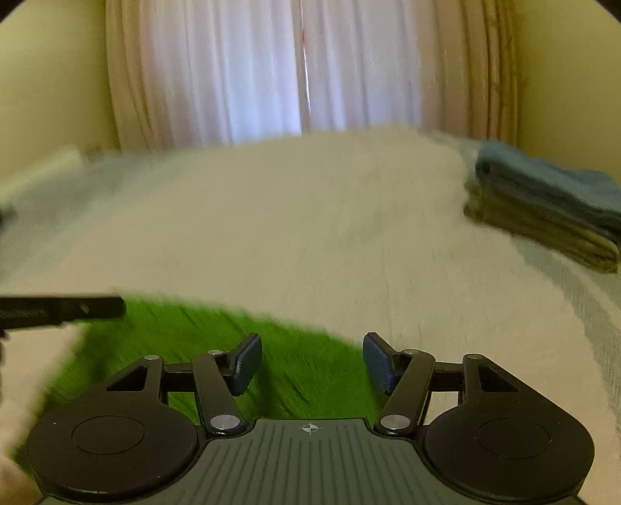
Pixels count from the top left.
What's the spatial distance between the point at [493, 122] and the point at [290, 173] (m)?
I'd say 1.676 m.
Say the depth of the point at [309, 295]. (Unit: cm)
The point at [309, 295] sits about 23.6 cm away.
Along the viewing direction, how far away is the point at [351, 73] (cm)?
It's 142.9 cm away.
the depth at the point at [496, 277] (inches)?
Roughly 9.2 in from the viewpoint.
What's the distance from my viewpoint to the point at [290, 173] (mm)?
Around 539 mm.
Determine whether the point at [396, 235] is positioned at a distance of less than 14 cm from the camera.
Nope
